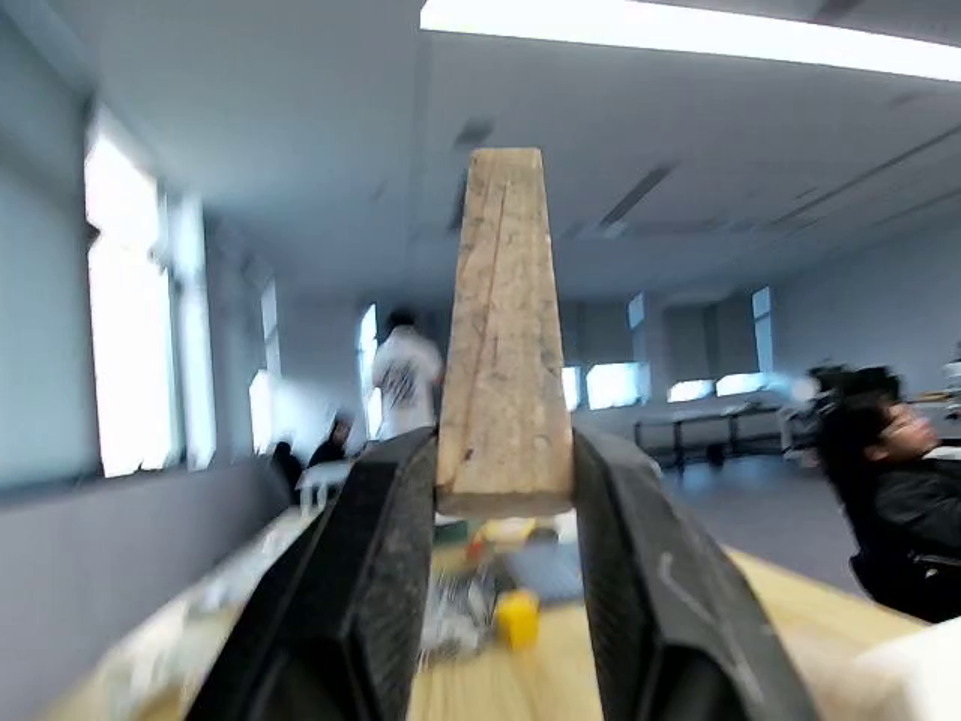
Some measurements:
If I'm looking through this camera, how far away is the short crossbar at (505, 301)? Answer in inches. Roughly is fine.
It's roughly 5 in from the lens.
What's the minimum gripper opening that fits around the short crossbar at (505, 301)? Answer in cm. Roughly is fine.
It measures about 3 cm.
